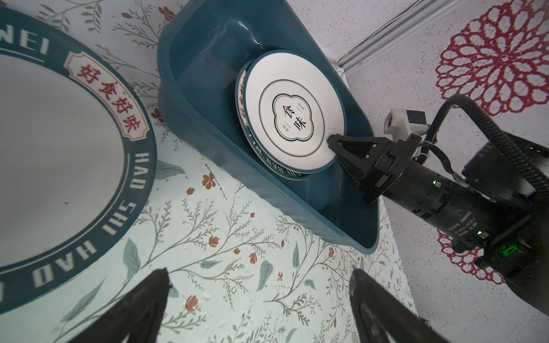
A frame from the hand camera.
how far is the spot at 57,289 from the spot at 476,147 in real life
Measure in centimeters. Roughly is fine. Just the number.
72
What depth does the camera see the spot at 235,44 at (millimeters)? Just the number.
279
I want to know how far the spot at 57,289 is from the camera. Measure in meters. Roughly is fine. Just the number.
0.13
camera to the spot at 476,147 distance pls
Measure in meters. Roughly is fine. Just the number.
0.44
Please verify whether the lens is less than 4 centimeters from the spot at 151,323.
No.
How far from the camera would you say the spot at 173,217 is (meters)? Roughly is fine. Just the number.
0.18
